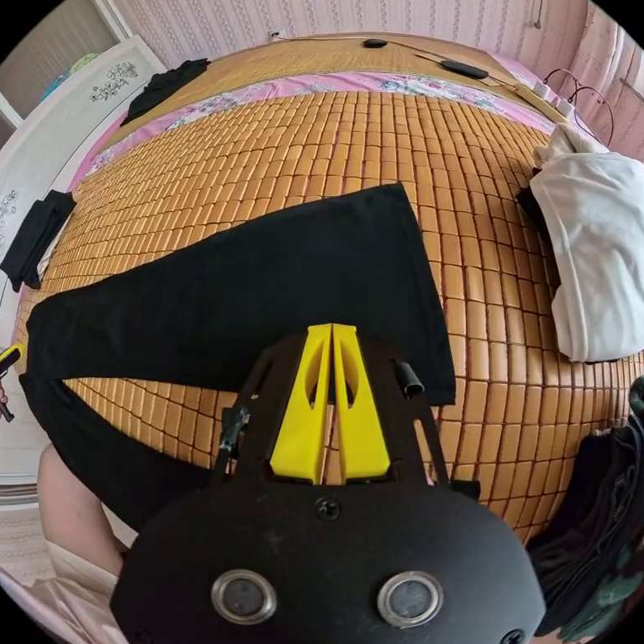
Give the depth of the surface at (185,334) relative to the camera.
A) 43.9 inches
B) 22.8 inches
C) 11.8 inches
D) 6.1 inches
C) 11.8 inches

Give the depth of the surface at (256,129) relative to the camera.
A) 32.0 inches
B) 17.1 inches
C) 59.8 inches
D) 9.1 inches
B) 17.1 inches

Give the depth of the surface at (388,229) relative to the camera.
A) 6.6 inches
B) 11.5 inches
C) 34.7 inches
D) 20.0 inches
B) 11.5 inches

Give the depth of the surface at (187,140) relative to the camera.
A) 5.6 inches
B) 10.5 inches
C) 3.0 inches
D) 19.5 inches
D) 19.5 inches

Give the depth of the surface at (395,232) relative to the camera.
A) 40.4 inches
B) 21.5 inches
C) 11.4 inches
C) 11.4 inches

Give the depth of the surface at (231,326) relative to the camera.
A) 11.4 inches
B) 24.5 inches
A) 11.4 inches

